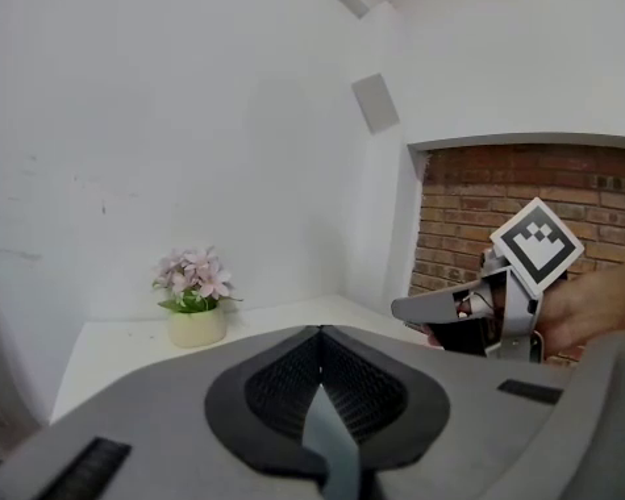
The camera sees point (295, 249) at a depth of sixty-six centimetres.
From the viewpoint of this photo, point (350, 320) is sixty-one centimetres away.
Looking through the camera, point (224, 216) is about forty-nine centimetres away.
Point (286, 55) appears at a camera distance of forty-seven centimetres.
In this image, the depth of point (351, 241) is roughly eighty-three centimetres.
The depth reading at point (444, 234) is seventy-six centimetres.
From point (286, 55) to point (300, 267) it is seventy-three centimetres.
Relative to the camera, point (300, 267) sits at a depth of sixty-eight centimetres.
